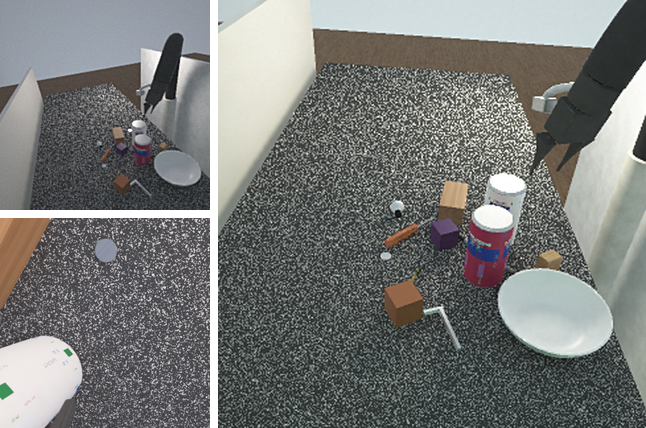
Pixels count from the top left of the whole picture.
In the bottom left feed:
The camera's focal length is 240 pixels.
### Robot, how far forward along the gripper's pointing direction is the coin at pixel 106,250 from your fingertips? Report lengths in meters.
0.127 meters from the fingertips.

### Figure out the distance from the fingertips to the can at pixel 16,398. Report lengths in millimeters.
Looks like 73 millimeters.

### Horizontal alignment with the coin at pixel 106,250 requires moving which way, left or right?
Hmm, left.

